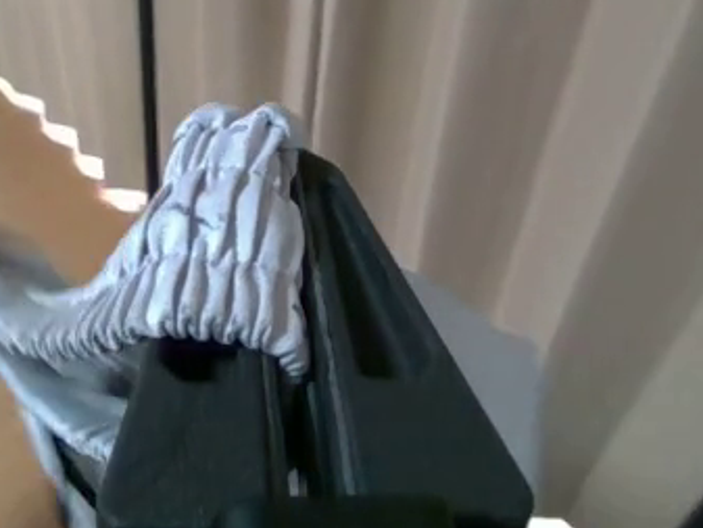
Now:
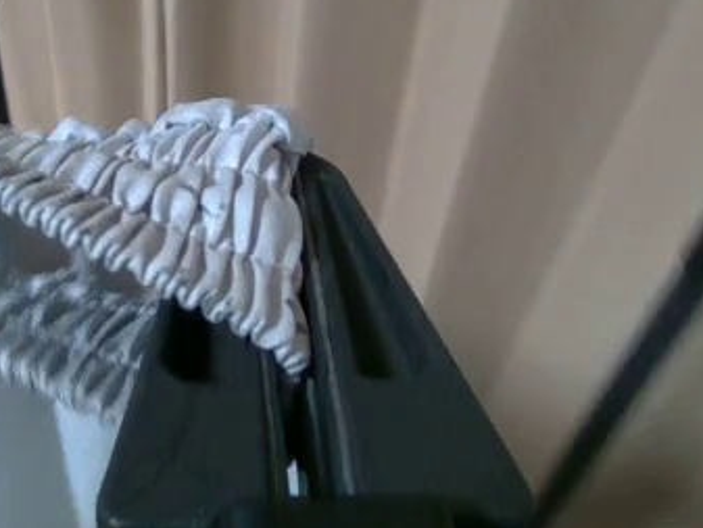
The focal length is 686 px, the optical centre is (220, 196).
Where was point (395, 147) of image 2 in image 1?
[545, 163]
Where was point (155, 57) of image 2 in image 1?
[303, 64]
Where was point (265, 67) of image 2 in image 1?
[416, 79]
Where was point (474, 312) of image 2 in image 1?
[614, 338]
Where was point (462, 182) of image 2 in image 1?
[613, 203]
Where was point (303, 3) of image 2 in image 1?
[462, 17]
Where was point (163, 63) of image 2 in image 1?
[311, 71]
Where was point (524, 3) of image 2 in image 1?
[702, 24]
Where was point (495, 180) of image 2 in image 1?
[651, 203]
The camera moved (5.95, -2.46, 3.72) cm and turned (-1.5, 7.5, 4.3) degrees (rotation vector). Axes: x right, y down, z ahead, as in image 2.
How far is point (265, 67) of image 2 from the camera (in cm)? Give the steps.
Same point in image 1: (416, 79)
Lens distortion: small
With the camera's turn undone = (416, 79) rotated by (1.5, -7.5, -4.3) degrees = (313, 53)
Shift in x = 313 - 265 = 48 px
Pixels from centre = 313 - 220 = 93 px
Depth = (focal length × move right - pixels from centre × move ahead) / shift = (686 × 5.95 - 93 × 3.72) / 48 = (4081.7 - 345.96) / 48 = 3735.74 / 48 = 77.8 cm
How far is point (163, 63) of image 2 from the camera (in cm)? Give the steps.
Same point in image 1: (311, 71)
Lens distortion: small
With the camera's turn undone = (311, 71) rotated by (1.5, -7.5, -4.3) degrees = (211, 50)
Shift in x = 211 - 163 = 48 px
Pixels from centre = 211 - 220 = -9 px
Depth = (focal length × move right - pixels from centre × move ahead) / shift = (686 × 5.95 - (-9) × 3.72) / 48 = (4081.7 - (-33.48)) / 48 = 4115.18 / 48 = 85.7 cm
